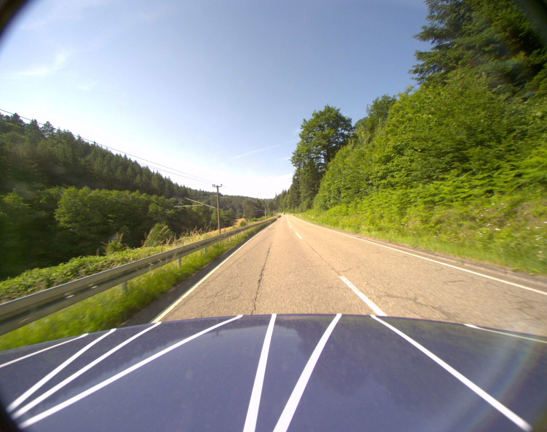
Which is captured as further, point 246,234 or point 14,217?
point 14,217

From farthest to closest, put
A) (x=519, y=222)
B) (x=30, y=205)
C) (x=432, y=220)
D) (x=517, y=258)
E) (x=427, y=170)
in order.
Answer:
(x=30, y=205) → (x=427, y=170) → (x=432, y=220) → (x=519, y=222) → (x=517, y=258)

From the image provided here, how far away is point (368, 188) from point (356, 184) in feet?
5.39

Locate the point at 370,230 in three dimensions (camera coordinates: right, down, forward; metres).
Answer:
(6.45, 0.79, 12.90)

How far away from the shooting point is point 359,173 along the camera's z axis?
61.0 feet

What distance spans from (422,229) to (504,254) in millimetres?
3129

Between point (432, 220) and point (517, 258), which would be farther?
point (432, 220)

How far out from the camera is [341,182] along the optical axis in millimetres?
24559

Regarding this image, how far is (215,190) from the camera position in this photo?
24.3 metres

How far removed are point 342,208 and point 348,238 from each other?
820 centimetres

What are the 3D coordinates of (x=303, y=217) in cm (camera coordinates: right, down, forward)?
(828, -28, 5444)

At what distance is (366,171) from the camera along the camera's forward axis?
16.9 metres

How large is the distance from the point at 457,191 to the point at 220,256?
34.2 ft

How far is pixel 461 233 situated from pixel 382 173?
22.3ft

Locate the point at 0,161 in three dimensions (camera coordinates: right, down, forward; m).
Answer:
(-107.51, -22.12, 75.21)

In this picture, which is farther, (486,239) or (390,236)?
(390,236)

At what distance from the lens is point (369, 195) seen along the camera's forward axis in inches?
692

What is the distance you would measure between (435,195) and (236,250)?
10.6 metres

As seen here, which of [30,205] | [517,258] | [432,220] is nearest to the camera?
[517,258]

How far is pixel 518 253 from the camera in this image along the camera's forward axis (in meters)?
4.94

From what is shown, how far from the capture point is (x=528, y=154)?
21.3ft

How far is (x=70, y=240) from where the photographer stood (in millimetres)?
63180

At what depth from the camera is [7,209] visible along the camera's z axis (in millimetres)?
52268
